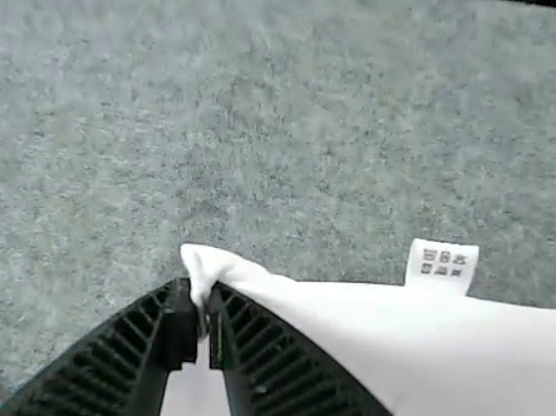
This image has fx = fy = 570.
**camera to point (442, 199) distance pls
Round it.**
27 cm.

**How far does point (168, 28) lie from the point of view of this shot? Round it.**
31 cm.

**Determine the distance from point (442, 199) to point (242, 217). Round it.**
9 cm.

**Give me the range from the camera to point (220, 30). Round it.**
31 cm.

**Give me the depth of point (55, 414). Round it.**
9 cm.

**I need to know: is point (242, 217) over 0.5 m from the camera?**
No.

